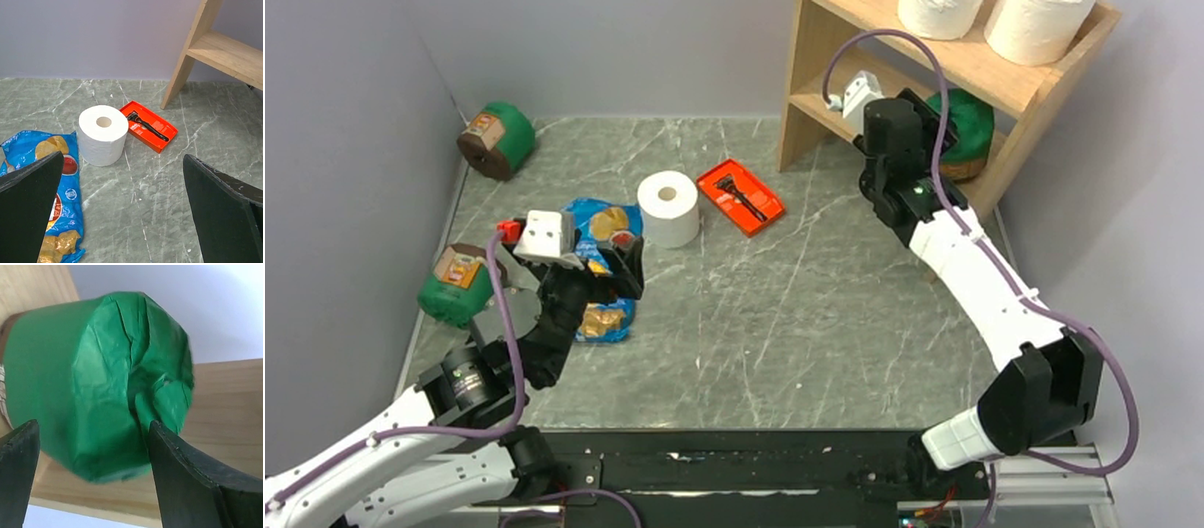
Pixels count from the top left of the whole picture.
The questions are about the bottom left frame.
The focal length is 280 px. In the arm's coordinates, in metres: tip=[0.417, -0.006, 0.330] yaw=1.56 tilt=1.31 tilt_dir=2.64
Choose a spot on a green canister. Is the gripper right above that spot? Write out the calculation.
Green canister: pixel (91, 379)
Where the gripper would land: (93, 426)
Offset right in the picture ≈ -0.010 m
Offset up in the picture ≈ 0.024 m
Picture right, in the arm's axes = (cos(yaw), sin(yaw)) = (cos(1.56), sin(1.56)) = (0.011, 1.000)
Picture up, in the arm's axes = (-sin(yaw), cos(yaw)) = (-1.000, 0.011)
Move = offset right × picture right + offset up × picture up = -0.010 × (0.011, 1.000) + 0.024 × (-1.000, 0.011) = (-0.024, -0.010) m
Goal = tip + move = (0.417, -0.006) + (-0.024, -0.010) = (0.393, -0.016) m
Length of the move = √((-0.024)² + (-0.010)²) = 0.026 m
Lined up (within 0.02 m)? 0.026 ≥ 0.02, so no
